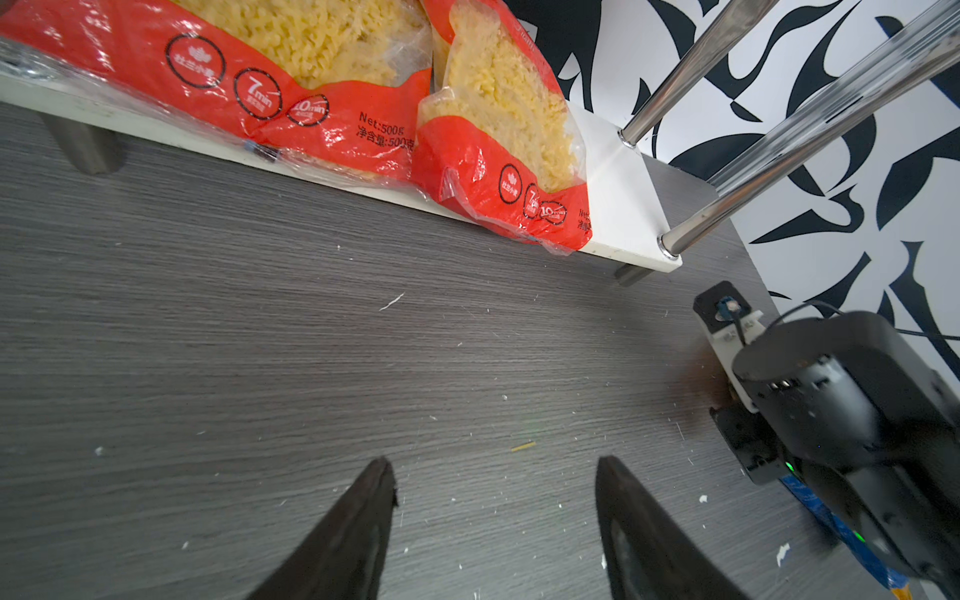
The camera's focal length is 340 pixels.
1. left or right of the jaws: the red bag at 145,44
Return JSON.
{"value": "left"}
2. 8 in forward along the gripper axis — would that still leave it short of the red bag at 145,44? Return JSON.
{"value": false}
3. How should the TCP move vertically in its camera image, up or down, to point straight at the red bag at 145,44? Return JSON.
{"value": "up"}
